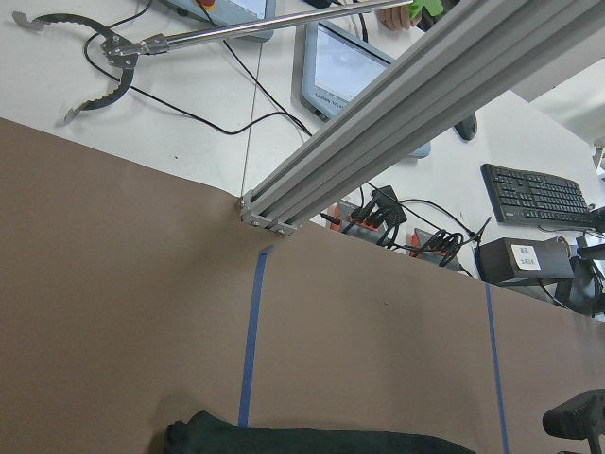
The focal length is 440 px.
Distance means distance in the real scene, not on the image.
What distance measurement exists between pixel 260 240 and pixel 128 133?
0.777ft

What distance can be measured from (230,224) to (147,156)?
178mm

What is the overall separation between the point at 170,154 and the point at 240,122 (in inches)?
5.33

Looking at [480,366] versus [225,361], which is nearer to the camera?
[225,361]

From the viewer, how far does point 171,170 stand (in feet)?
1.922

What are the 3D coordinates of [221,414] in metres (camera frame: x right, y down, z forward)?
(-0.076, 0.173, 0.410)

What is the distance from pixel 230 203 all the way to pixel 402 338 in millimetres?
278

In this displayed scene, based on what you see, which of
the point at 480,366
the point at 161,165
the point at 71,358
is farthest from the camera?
the point at 480,366

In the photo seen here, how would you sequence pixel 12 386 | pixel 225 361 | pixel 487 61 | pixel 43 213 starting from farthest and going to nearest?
pixel 225 361, pixel 43 213, pixel 12 386, pixel 487 61

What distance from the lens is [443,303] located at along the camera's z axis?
0.631 meters

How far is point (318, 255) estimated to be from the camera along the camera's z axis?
21.06 inches

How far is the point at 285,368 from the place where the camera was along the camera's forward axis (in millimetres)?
462

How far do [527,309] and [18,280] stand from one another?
0.725 m

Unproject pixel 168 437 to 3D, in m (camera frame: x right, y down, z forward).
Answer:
(-0.115, 0.178, 0.375)

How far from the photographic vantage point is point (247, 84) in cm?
71.5

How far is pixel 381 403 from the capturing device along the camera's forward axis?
513 millimetres

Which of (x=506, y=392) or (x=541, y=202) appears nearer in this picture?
(x=506, y=392)

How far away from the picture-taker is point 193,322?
0.425 m

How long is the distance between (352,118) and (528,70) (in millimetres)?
123

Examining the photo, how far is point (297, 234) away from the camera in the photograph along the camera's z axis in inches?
20.79

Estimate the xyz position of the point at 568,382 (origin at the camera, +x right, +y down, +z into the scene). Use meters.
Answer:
(0.445, 0.256, 0.734)

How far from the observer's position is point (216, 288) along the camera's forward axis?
44.9cm

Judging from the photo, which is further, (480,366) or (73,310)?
(480,366)
